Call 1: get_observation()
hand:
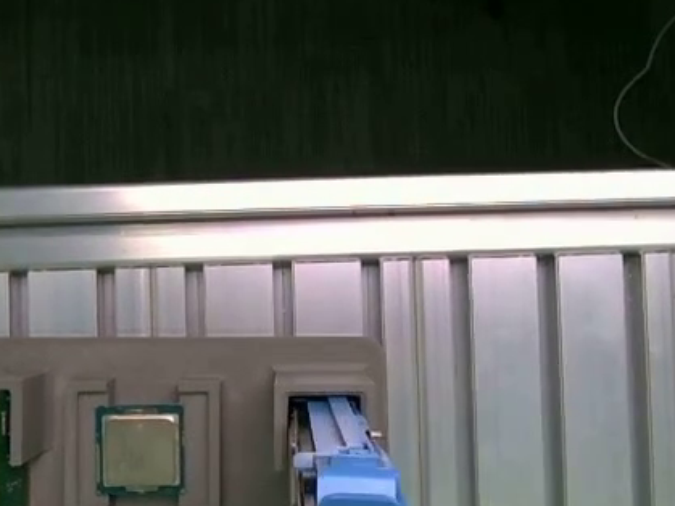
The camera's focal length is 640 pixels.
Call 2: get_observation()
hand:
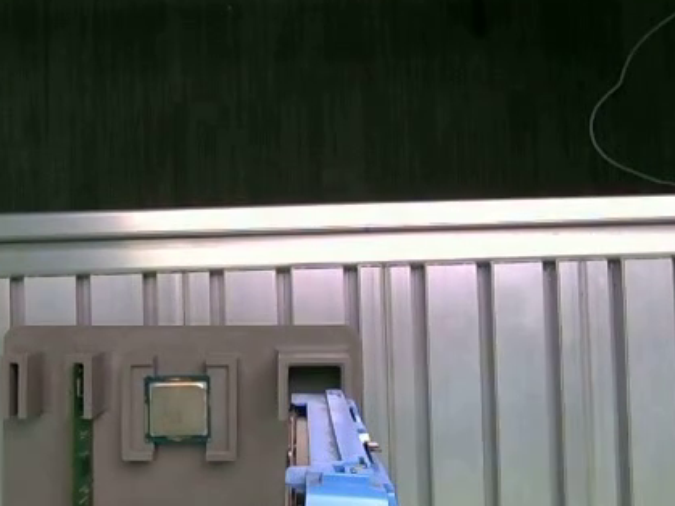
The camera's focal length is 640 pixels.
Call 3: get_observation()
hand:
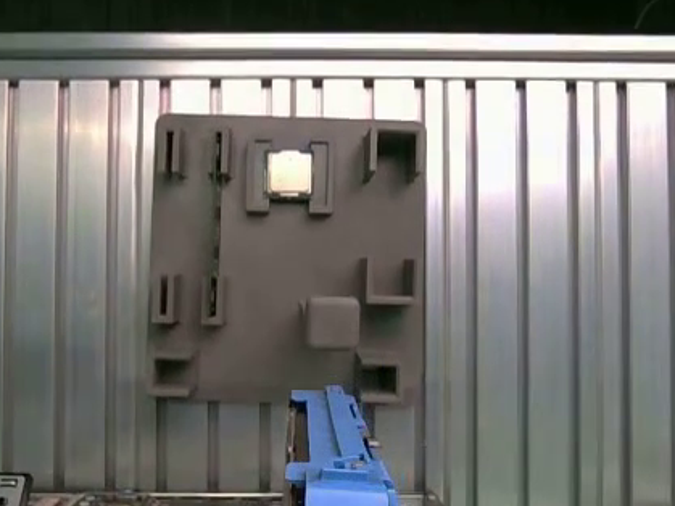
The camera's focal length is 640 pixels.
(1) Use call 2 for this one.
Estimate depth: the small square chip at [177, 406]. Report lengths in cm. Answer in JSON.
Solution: {"result_cm": 35.5}
